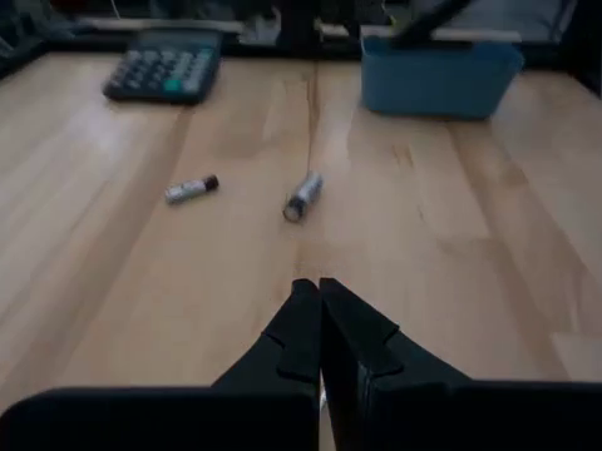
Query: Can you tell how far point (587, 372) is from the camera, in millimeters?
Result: About 214 millimeters from the camera.
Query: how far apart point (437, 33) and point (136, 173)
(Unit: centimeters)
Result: I'd say 47.8 centimeters.
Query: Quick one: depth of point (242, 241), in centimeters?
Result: 27.6 centimeters or so.
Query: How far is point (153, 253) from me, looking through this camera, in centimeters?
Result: Approximately 26.2 centimeters.
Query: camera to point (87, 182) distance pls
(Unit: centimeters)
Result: Depth: 32.3 centimeters.
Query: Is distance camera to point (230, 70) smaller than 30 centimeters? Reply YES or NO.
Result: NO.
